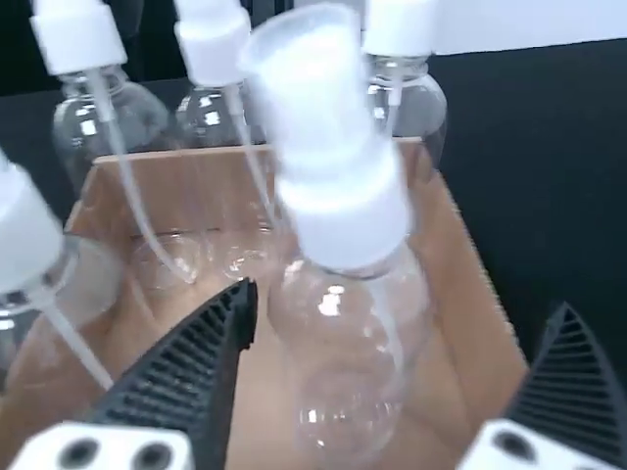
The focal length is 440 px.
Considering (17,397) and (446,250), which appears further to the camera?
(446,250)

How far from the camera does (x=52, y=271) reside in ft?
0.352

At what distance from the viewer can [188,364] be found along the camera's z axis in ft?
0.307

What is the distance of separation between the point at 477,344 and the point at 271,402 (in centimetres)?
8.1

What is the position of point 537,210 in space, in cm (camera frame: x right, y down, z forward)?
(12.9, -1.2, 25.2)

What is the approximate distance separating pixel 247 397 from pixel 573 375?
0.125 m

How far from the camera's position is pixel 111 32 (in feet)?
0.481

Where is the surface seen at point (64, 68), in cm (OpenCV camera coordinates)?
(-7.9, -5.3, 14.6)

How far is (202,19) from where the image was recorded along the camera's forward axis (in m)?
0.146

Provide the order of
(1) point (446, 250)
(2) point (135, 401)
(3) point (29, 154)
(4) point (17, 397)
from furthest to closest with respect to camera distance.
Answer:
(3) point (29, 154), (1) point (446, 250), (4) point (17, 397), (2) point (135, 401)

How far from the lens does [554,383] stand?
0.274ft

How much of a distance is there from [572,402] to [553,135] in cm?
25.6

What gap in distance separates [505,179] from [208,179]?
0.176 meters

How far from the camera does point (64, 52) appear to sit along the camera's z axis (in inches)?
5.59

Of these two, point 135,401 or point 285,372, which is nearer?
point 135,401

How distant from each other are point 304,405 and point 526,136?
228mm

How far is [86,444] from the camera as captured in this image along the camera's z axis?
0.075 m

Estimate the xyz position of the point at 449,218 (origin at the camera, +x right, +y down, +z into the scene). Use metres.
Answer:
(0.058, -0.005, 0.184)

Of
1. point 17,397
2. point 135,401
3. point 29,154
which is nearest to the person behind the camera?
point 135,401

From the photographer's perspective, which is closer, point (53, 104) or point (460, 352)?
point (460, 352)

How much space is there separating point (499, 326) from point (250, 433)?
0.322ft

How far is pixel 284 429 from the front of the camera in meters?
0.168

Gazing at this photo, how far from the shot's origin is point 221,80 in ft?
0.531
